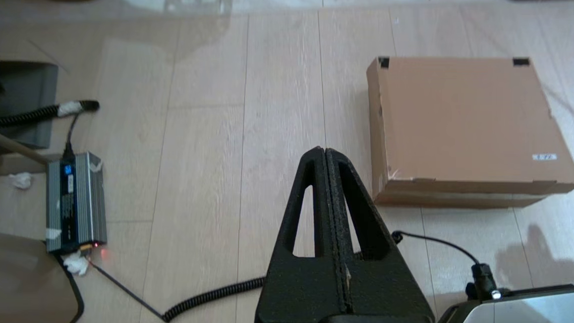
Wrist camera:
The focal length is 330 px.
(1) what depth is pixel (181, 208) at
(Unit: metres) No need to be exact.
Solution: ~0.77 metres
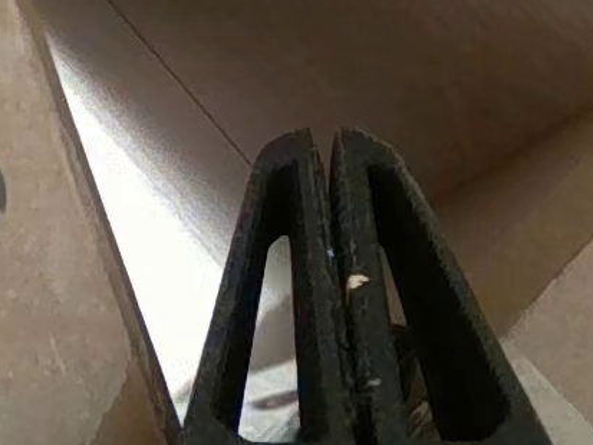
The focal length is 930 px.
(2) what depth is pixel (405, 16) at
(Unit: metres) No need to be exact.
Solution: ~0.24 metres
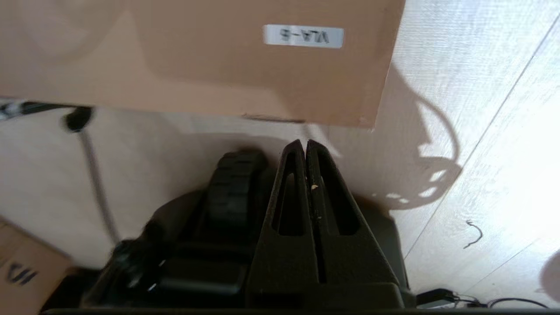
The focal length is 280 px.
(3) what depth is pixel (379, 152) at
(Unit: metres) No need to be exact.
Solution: ~0.42 metres
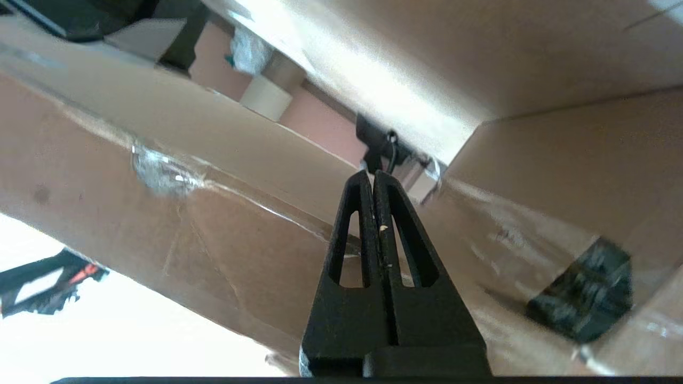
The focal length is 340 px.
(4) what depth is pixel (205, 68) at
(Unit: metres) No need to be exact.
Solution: ~1.59 metres
